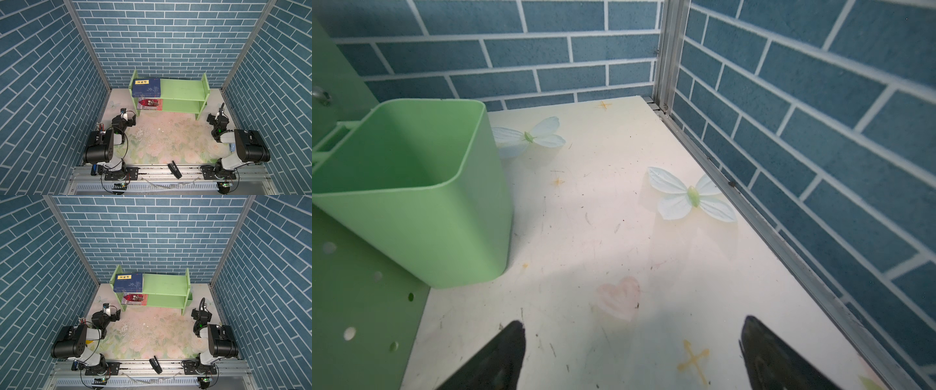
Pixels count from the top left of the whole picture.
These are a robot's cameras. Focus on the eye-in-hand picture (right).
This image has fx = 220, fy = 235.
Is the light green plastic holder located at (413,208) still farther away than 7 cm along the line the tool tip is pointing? no
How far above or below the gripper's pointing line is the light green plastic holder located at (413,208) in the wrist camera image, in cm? up by 4 cm
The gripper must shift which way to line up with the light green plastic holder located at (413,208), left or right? left
